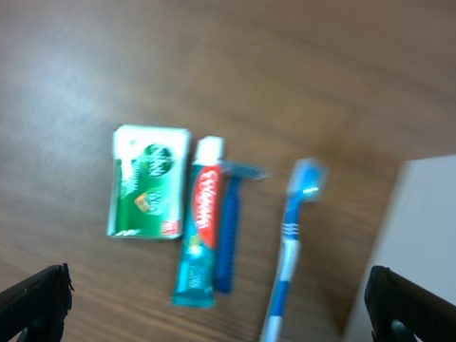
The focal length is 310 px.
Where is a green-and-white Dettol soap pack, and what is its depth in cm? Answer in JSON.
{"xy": [150, 147], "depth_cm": 24.7}
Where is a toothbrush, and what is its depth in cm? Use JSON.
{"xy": [307, 181], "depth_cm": 28.1}
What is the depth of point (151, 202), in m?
0.245
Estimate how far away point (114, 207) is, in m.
0.245
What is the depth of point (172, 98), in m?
0.282
